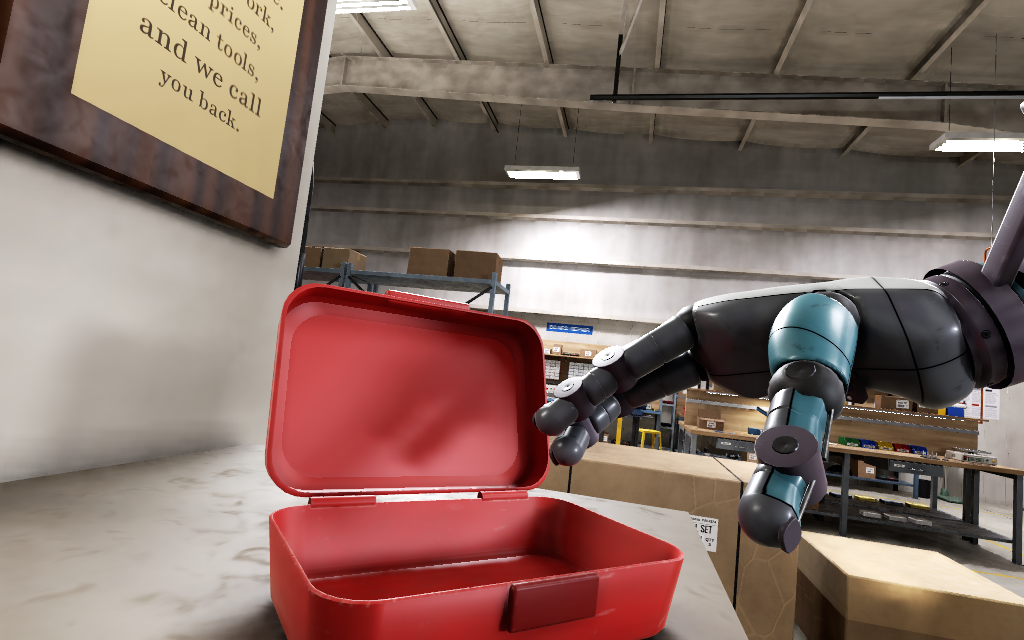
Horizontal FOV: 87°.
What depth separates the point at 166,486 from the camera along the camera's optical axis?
1.568ft

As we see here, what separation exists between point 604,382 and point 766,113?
28.419 feet

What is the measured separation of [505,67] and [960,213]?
8.181 m

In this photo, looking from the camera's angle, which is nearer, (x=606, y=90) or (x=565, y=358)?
(x=606, y=90)

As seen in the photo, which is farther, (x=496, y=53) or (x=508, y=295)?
(x=496, y=53)

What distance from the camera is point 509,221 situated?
36.035 feet

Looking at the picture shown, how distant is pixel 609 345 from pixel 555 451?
10.110m

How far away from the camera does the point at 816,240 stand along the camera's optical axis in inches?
381.90

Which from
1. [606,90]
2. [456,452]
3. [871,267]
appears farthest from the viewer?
[871,267]

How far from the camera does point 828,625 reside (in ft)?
8.584

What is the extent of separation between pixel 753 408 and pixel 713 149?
5.996 metres

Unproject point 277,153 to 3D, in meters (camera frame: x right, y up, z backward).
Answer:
(-0.316, 0.224, -0.723)

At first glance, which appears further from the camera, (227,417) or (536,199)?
(536,199)

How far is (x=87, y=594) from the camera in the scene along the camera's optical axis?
270mm

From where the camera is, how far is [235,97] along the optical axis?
64.2 cm

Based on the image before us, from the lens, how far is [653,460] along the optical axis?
291.6 cm

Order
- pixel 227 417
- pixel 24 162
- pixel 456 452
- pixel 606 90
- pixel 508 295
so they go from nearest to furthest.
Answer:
pixel 456 452 → pixel 24 162 → pixel 227 417 → pixel 508 295 → pixel 606 90

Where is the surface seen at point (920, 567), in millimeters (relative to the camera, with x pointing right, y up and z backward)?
(2057, -1246, -2702)

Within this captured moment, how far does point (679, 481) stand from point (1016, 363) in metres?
2.506

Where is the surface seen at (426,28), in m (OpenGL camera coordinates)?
(-1.333, 4.544, -8.365)

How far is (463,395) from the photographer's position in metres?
0.431

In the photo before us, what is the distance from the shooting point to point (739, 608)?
2.448 metres

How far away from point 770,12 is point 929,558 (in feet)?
21.282
